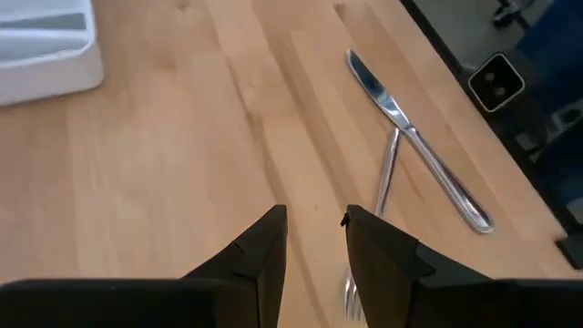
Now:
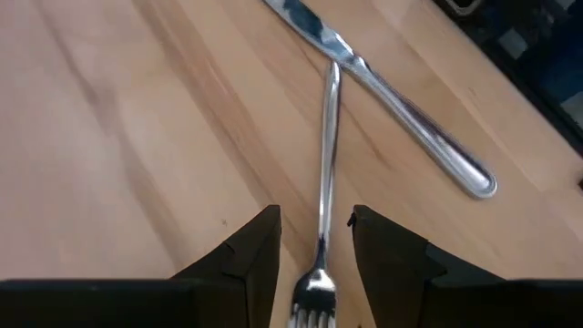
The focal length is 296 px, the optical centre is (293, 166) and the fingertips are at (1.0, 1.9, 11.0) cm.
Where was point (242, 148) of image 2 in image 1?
[335, 171]
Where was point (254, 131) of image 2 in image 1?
[342, 162]
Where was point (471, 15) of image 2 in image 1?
[493, 112]
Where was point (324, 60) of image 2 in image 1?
[391, 126]
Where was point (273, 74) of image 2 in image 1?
[358, 129]
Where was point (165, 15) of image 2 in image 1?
[298, 81]
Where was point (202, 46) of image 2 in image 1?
[318, 105]
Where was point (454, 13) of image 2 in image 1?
[482, 109]
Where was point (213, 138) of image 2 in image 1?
[318, 161]
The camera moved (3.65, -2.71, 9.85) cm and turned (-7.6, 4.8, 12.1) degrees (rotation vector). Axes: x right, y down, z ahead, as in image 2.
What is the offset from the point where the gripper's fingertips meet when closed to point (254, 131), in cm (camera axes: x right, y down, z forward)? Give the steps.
In image 1: (342, 162)
Lens distortion: small
Without the rotation = (342, 162) rotated by (7.6, -4.8, -12.1) degrees = (311, 115)
Parallax in x = 311 − 254 = 57 px
Pixels from centre = 311 − 293 = 18 px
Depth = (focal length × move right − pixels from centre × move ahead) / parallax = (296 × 3.65 − 18 × 9.85) / 57 = (1080.4 − 177.3) / 57 = 903.1 / 57 = 15.8 cm
Right of the camera = (x − centre x) × depth / focal length = (254 − 293) × 15.8 / 296 = -2.1 cm
Down from the camera = (y − centre y) × depth / focal length = (131 − 166) × 15.8 / 296 = -1.9 cm
Offset = (right, down, depth) − fingertips = (-2.1, -1.9, 15.8) − (1.0, 1.9, 11.0) = (-3.1, -3.8, 4.8) cm
Would the fingertips close on that exact spot? no
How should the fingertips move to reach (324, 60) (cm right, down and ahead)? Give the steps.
In image 1: (391, 126)
Lens distortion: small
Without the rotation = (391, 126) rotated by (7.6, -4.8, -12.1) degrees = (352, 69)
Parallax in x = 352 − 324 = 28 px
Pixels from centre = 352 − 293 = 59 px
Depth = (focal length × move right − pixels from centre × move ahead) / parallax = (296 × 3.65 − 59 × 9.85) / 28 = (1080.4 − 581.15) / 28 = 499.25 / 28 = 17.8 cm
Right of the camera = (x − centre x) × depth / focal length = (324 − 293) × 17.8 / 296 = 1.9 cm
Down from the camera = (y − centre y) × depth / focal length = (60 − 166) × 17.8 / 296 = -6.4 cm
Offset = (right, down, depth) − fingertips = (1.9, -6.4, 17.8) − (1.0, 1.9, 11.0) = (0.9, -8.3, 6.8) cm
Would the fingertips close on that exact spot? no
